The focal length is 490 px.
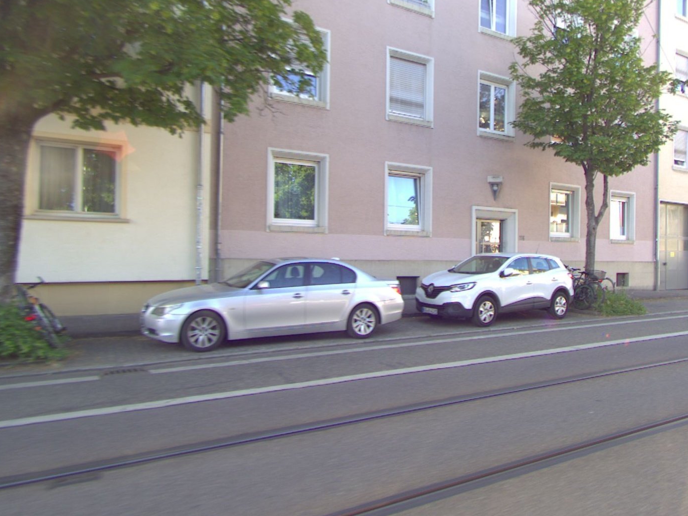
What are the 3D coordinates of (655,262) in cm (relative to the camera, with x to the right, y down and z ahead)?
(1317, 18, 1995)

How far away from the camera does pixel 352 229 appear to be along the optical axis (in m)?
13.4

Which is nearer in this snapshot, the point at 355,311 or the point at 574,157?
the point at 355,311

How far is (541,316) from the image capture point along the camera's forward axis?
37.4ft

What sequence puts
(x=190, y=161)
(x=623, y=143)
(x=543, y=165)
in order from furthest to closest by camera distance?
(x=543, y=165) > (x=623, y=143) > (x=190, y=161)

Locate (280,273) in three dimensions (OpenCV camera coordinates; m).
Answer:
(-1.28, 0.30, 10.16)

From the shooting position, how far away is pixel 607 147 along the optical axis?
41.6ft

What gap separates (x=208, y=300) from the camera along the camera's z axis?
26.2ft

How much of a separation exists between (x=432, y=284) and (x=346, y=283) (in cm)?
258

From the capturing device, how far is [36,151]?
10448 mm

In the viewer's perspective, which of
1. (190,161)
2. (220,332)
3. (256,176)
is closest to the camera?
(220,332)

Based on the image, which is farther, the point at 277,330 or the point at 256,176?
the point at 256,176

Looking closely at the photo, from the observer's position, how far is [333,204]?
13106 millimetres

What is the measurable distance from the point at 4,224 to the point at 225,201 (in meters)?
4.86

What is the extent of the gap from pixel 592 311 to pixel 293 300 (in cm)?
827

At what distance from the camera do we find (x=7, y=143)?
748cm

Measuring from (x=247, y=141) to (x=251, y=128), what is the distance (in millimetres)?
316

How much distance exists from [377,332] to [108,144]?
6929 mm

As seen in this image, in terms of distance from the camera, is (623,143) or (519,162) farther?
(519,162)

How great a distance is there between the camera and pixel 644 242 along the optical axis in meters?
19.6

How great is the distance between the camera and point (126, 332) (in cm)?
909

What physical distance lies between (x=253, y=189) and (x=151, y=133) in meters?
2.50

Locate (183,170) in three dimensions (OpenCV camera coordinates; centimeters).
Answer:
(-356, -187, 1118)
